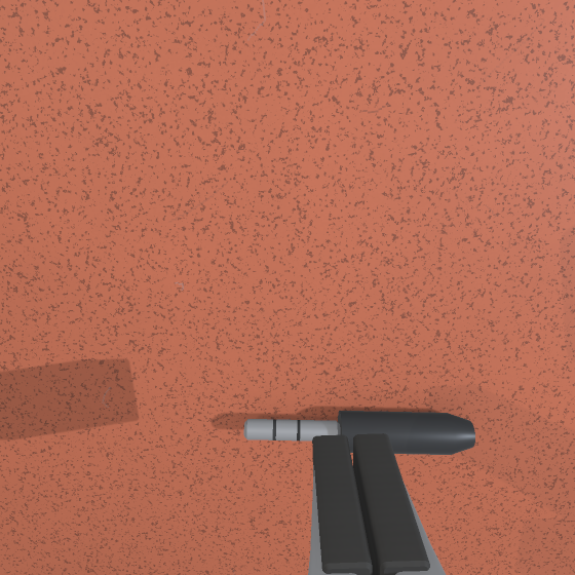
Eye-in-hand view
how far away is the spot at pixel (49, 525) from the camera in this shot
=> 167mm
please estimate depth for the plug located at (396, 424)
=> 138mm
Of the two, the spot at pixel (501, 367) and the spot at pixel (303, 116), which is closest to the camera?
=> the spot at pixel (303, 116)
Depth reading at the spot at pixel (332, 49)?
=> 112mm
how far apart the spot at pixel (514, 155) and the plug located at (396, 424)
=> 83mm
